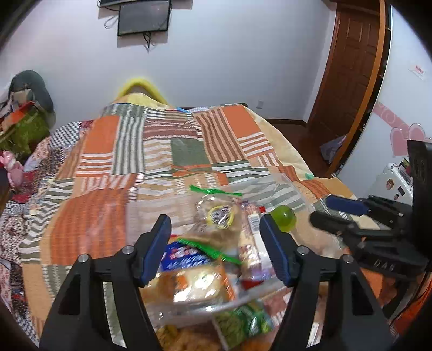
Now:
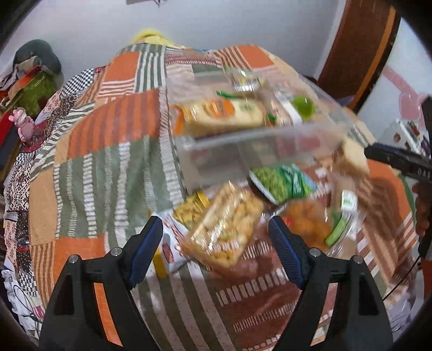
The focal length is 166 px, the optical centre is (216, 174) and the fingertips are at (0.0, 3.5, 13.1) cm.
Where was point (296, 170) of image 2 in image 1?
[257, 311]
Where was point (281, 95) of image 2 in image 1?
[255, 217]
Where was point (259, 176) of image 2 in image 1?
[219, 323]
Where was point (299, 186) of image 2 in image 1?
[256, 329]
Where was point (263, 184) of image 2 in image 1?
[221, 331]
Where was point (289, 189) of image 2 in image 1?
[246, 331]
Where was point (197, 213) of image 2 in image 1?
[166, 342]
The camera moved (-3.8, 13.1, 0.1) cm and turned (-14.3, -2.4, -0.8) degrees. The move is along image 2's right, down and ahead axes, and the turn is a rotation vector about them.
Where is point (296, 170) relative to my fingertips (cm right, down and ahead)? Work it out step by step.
In image 1: (257, 311)
Lens distortion: too large to triangulate
Depth ≈ 17.5 cm
Right of the camera ≈ 9.1 cm
Down from the camera ≈ -0.4 cm
From the fingertips = (right, down, depth) − fingertips = (9.1, -0.4, 17.5) − (0.0, 3.5, 13.1) = (9.1, -3.9, 4.4) cm
Between the fingers? no
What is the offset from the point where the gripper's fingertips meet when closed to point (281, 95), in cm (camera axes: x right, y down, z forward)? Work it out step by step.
In image 1: (255, 217)
Lens distortion: too large to triangulate
Depth ≈ 22.9 cm
Right of the camera ≈ 10.3 cm
Down from the camera ≈ -12.6 cm
From the fingertips = (right, down, depth) − fingertips = (10.3, -12.6, 22.9) − (0.0, 3.5, 13.1) = (10.3, -16.1, 9.8) cm
Between the fingers? no
